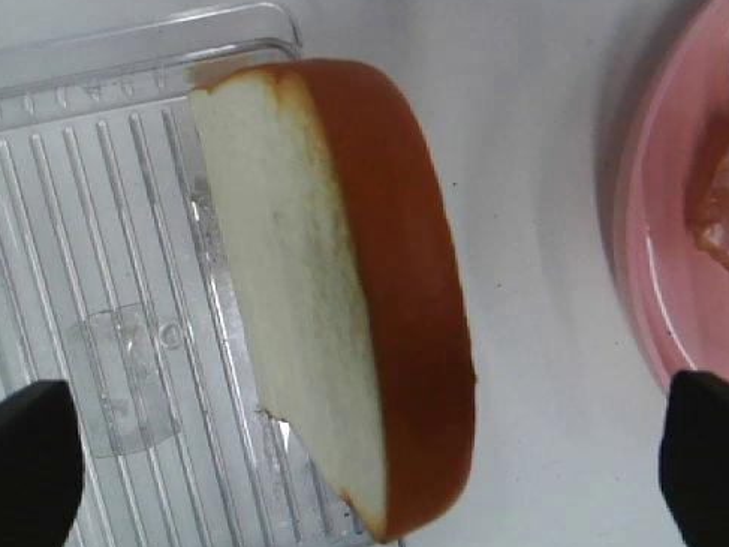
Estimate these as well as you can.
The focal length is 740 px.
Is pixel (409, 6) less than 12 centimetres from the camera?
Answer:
No.
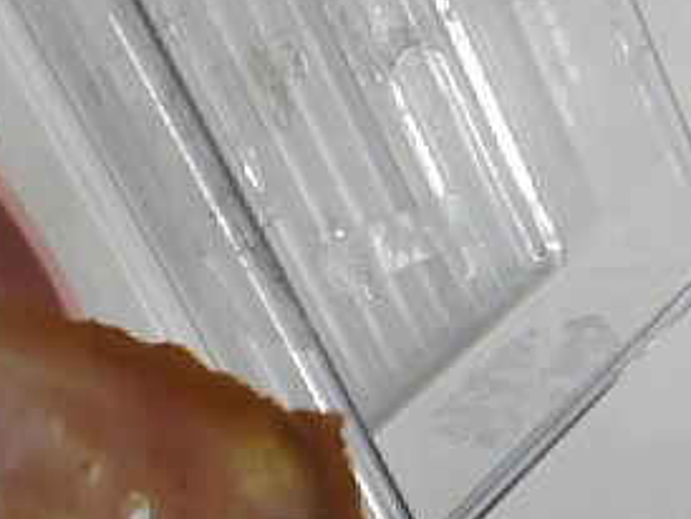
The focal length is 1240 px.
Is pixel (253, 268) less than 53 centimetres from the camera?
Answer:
Yes.
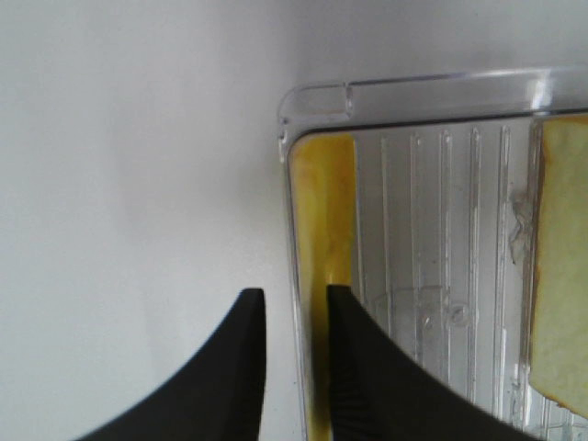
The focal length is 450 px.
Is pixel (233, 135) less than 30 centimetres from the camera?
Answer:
Yes.
